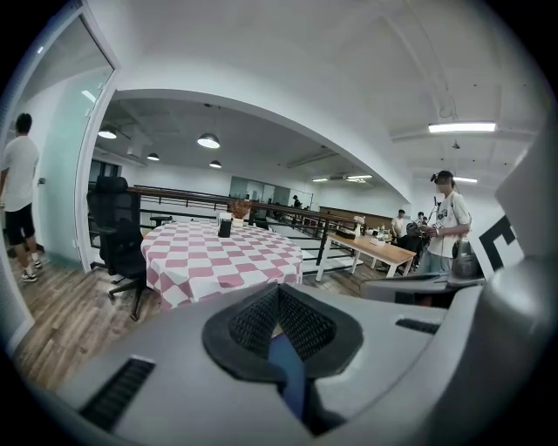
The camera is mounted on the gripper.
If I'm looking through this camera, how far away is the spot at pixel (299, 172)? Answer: 6.26 meters
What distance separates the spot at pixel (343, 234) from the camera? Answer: 1.62 meters
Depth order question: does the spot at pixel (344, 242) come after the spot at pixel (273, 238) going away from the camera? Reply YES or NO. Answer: YES
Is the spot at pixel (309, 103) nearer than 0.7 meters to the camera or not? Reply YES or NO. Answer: NO
